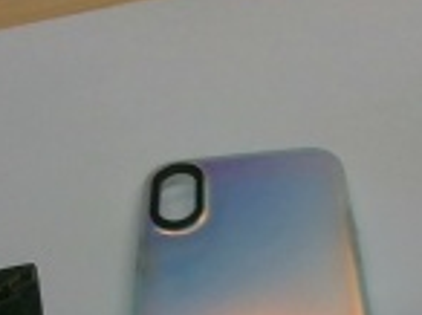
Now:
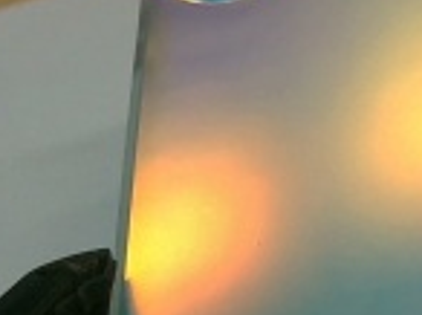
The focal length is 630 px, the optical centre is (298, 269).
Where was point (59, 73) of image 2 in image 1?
[109, 70]
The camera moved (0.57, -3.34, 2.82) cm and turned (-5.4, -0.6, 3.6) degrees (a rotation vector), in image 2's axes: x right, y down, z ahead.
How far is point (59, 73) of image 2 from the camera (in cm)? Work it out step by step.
Match in image 1: (109, 70)
Lens distortion: small
Corrected for the turn = (109, 70) rotated by (5.4, 0.6, -3.6) degrees = (95, 16)
Shift in y = 16 − 73 = -57 px
Pixels from centre = 16 − 269 = -253 px
Depth = (focal length × move down − pixels from centre × move ahead) ÷ shift = (630 × (-3.34) − (-253) × 2.82) ÷ (-57) = (-2104.2 − (-713.46)) ÷ (-57) = -1390.74 ÷ (-57) = 24.4 cm
